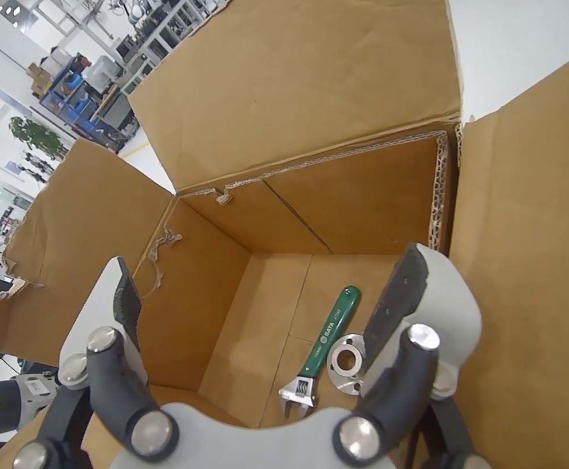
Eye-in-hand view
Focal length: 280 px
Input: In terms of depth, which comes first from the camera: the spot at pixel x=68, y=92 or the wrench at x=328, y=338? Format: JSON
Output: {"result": "wrench at x=328, y=338"}
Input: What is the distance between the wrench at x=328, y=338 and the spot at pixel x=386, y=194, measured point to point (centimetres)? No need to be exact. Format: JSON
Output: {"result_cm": 16}
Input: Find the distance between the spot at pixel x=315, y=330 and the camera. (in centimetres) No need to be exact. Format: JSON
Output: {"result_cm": 31}
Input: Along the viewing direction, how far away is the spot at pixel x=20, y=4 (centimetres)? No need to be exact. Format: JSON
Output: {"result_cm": 436}
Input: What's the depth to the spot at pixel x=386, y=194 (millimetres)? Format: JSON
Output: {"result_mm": 219}
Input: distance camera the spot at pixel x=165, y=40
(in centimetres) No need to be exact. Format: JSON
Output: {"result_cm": 403}
